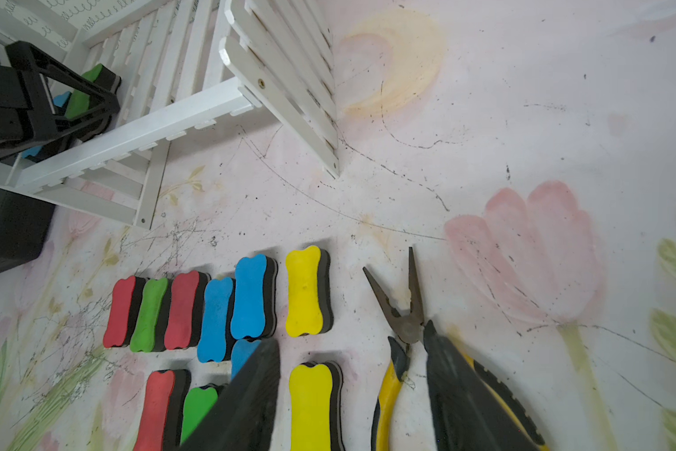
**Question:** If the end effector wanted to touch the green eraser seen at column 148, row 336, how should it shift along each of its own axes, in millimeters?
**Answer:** left 217 mm, down 190 mm, forward 152 mm

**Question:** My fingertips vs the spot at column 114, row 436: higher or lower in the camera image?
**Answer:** higher

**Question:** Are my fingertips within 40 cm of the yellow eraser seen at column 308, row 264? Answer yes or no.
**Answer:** yes

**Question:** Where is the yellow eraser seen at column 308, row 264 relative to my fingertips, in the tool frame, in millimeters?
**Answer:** left 40 mm, down 96 mm, forward 152 mm

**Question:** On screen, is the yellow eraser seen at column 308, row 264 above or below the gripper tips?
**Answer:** above

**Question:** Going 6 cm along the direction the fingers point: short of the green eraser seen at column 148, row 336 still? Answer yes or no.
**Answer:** yes

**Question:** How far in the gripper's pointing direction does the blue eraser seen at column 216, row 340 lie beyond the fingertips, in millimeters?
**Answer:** 129 mm

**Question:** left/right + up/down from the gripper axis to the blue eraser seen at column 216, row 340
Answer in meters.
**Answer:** left 0.129 m, down 0.164 m

